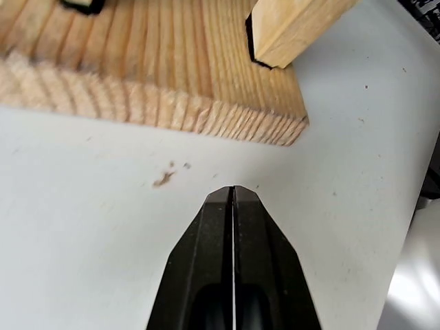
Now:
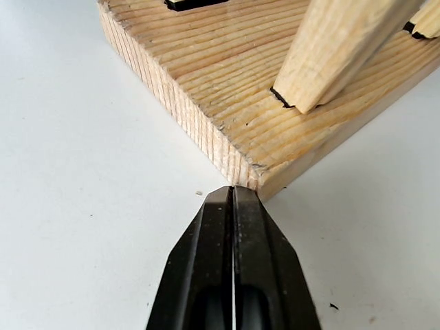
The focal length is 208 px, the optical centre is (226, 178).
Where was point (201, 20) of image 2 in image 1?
out of view
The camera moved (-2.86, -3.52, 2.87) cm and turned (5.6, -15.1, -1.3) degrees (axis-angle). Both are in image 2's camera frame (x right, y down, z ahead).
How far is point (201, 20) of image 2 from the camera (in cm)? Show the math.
In image 1: out of view, so can't triangulate
Depth by eye ~ 12.4 cm
